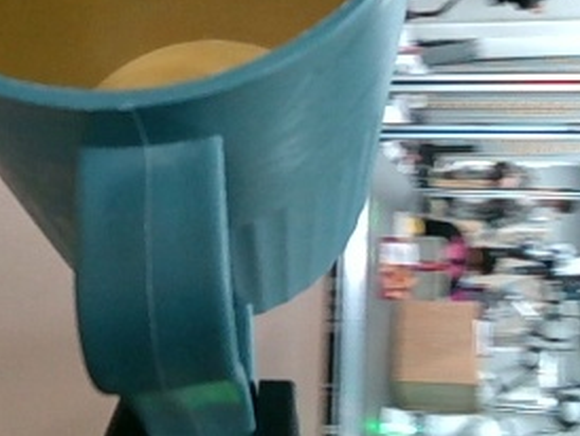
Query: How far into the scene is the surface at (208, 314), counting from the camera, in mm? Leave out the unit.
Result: 88
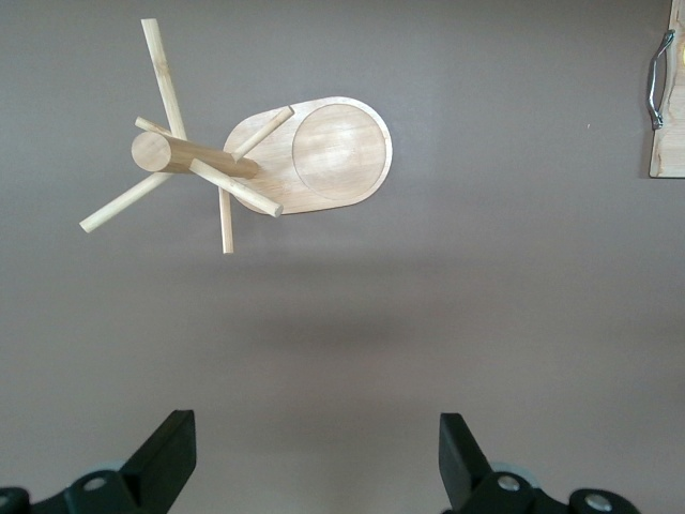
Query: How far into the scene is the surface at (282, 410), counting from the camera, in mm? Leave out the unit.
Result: 596
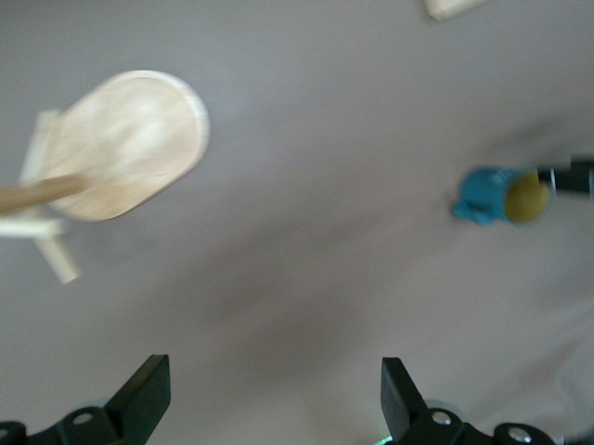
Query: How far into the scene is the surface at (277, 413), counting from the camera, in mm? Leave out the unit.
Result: 581
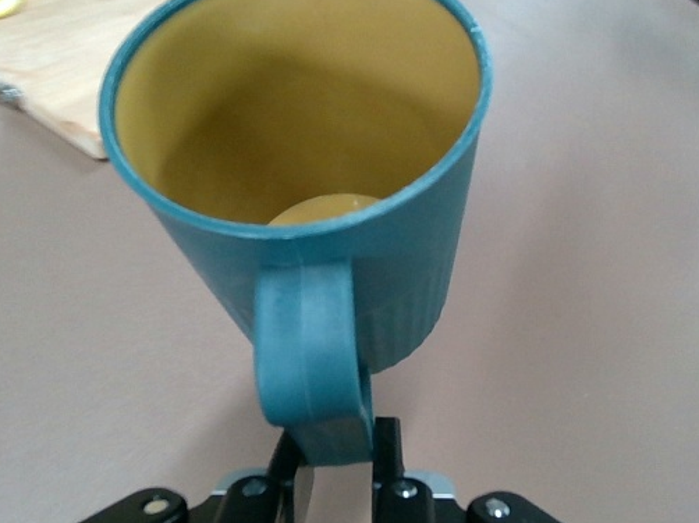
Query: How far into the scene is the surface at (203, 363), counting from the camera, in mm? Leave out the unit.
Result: 280
